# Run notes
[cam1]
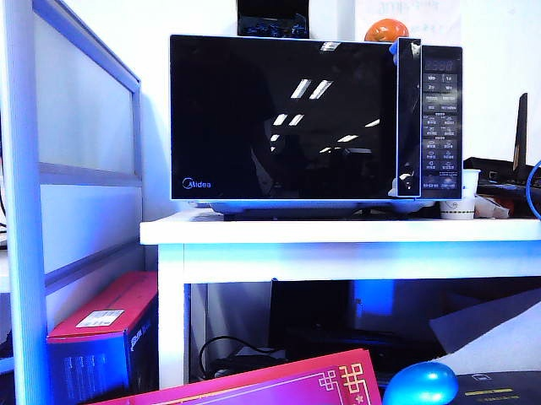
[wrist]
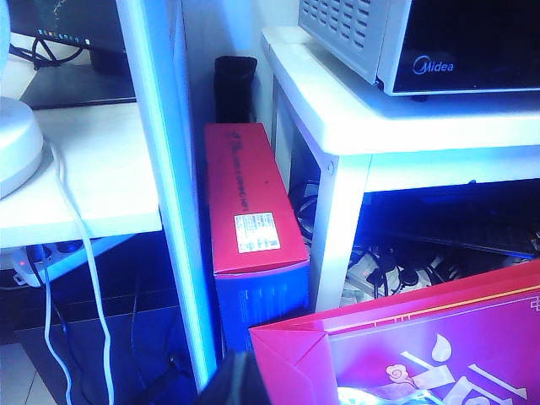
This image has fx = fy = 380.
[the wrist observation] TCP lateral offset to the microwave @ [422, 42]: Right by 12.9 cm.
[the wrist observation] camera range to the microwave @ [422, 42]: 32.5 cm.
